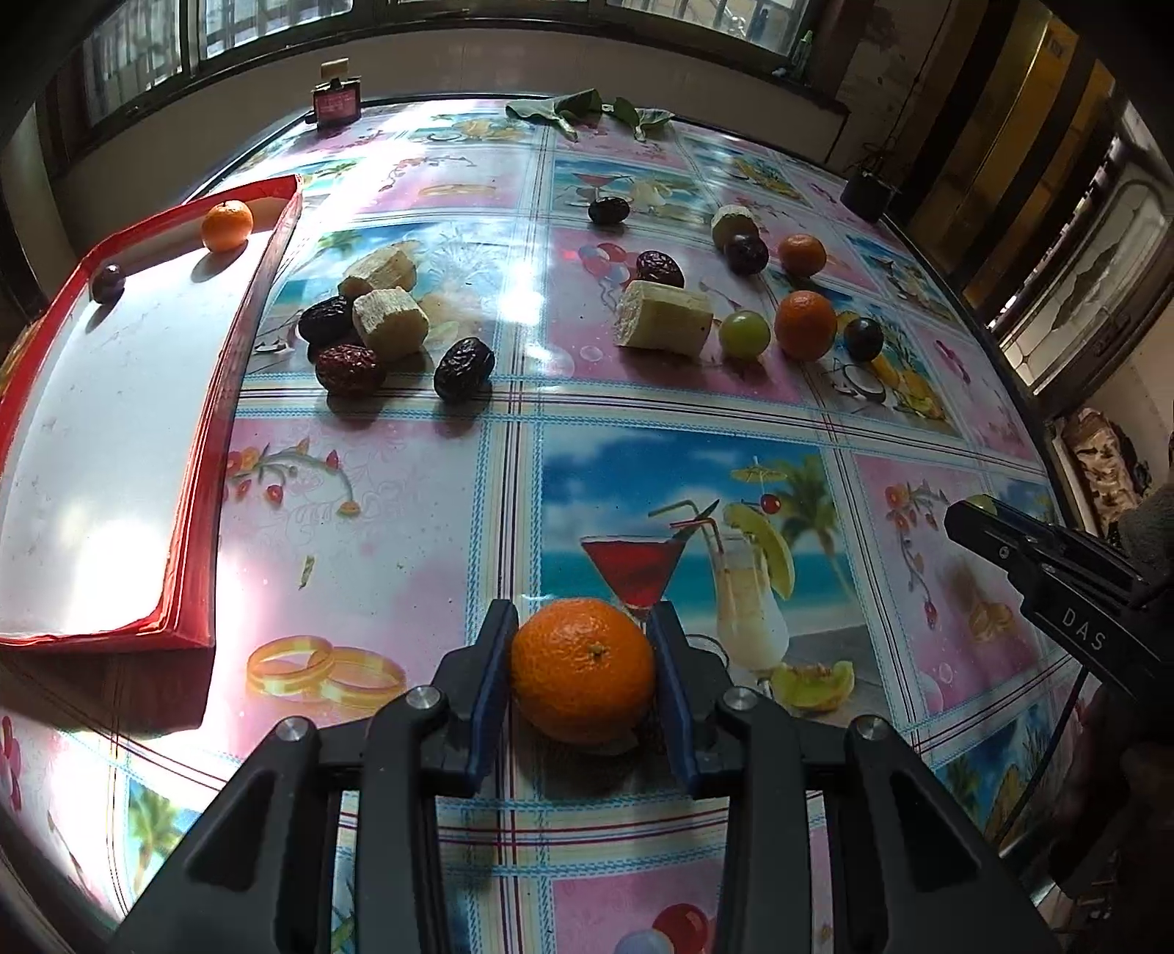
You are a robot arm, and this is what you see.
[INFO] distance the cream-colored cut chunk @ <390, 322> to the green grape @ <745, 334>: 15.3 cm.
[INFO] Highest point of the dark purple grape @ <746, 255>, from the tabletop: 2.2 cm.
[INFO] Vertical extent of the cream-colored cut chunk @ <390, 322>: 2.5 cm.
